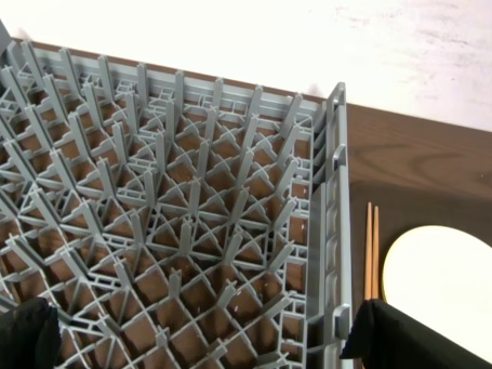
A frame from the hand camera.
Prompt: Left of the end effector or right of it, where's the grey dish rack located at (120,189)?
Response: left

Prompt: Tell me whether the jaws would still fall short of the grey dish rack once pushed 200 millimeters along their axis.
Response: yep

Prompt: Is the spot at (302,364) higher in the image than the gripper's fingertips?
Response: nope

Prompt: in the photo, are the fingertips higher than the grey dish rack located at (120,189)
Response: nope

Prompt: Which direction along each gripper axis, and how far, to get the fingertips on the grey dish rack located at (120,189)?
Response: left: 105 millimeters, down: 122 millimeters, forward: 342 millimeters

